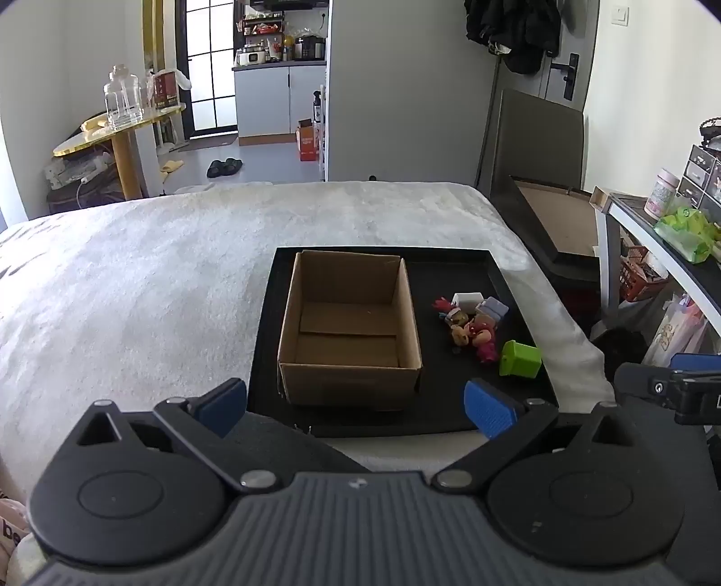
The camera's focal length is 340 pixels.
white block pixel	467,301
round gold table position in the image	112,131
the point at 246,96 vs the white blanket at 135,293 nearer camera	white blanket at 135,293
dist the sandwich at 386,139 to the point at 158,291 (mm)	Not found
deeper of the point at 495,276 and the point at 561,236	point at 561,236
